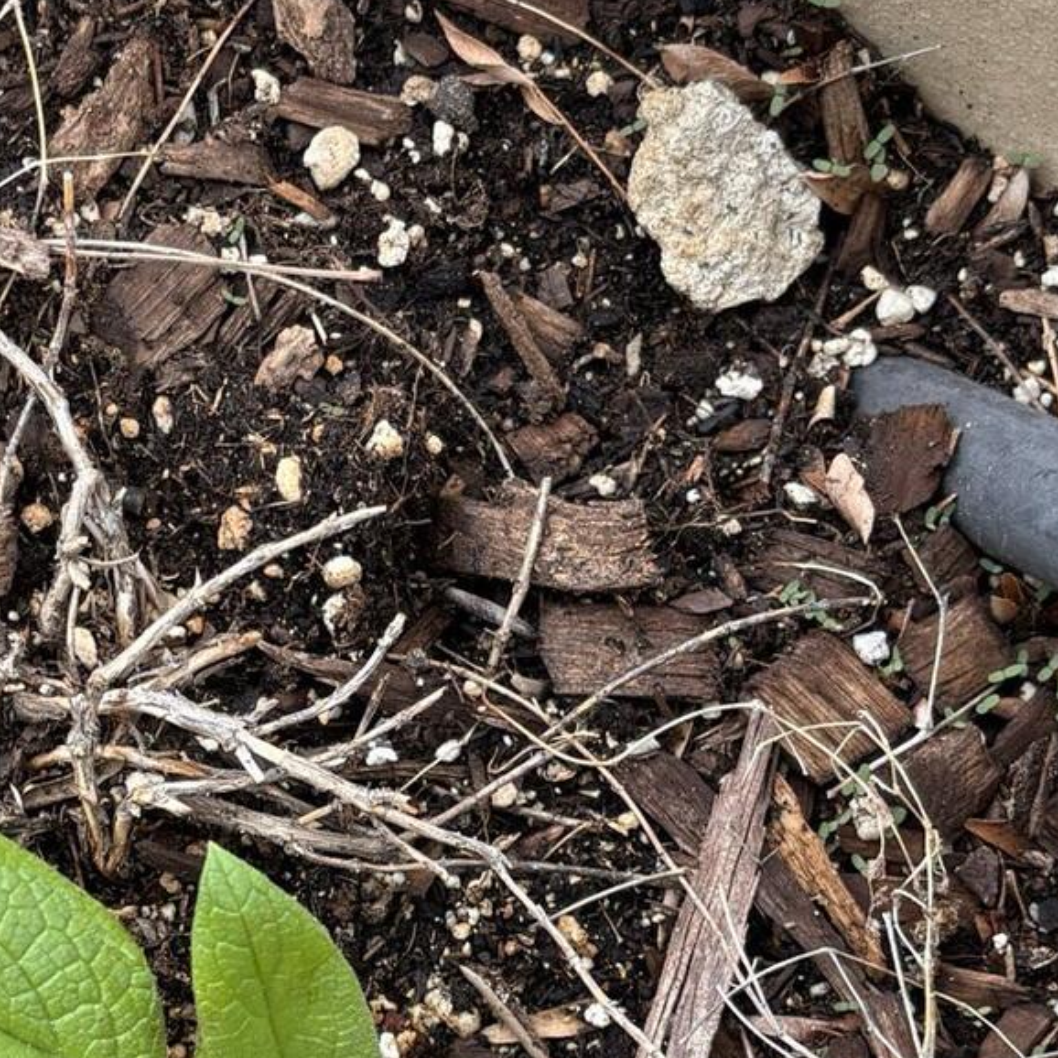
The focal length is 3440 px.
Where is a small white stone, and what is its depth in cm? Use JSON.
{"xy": [722, 198], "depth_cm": 45.9}
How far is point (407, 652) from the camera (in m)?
0.457
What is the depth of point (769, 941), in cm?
45.2
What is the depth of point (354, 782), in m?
0.445
